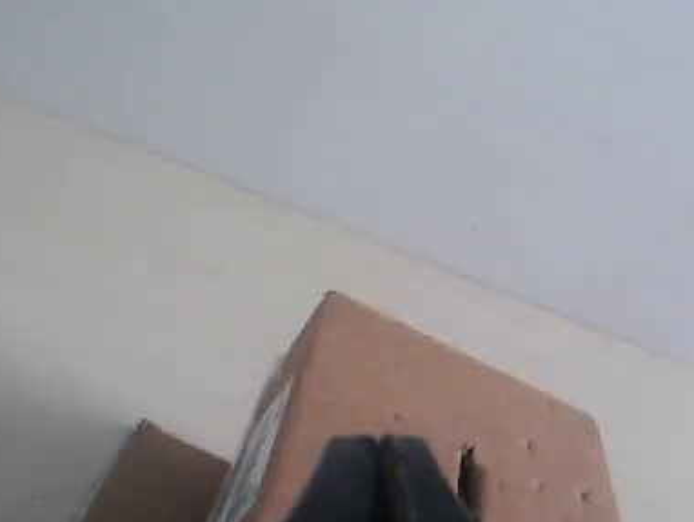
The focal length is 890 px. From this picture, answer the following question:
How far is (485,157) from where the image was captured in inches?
27.29

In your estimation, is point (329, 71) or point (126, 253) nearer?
point (126, 253)

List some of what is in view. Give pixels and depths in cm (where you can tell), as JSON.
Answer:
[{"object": "box", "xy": [525, 468], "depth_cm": 33.8}, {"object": "white label", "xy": [240, 475]}]

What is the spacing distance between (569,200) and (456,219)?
0.091 metres

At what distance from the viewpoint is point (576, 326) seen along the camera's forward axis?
2.505 feet

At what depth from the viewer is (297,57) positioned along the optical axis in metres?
0.649

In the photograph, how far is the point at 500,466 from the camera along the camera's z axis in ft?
1.086

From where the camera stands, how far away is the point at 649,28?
0.645m

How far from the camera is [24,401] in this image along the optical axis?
414 mm

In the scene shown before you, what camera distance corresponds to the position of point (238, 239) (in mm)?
632

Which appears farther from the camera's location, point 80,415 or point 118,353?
point 118,353

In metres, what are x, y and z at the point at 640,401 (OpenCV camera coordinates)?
(0.230, 0.110, 0.696)

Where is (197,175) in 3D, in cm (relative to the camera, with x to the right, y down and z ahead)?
(-11.4, -6.5, 68.7)

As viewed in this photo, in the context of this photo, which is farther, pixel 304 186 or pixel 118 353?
pixel 304 186

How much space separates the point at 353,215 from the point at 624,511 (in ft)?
0.992

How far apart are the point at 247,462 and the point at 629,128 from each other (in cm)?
47.4

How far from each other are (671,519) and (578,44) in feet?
1.100

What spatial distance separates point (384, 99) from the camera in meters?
0.667
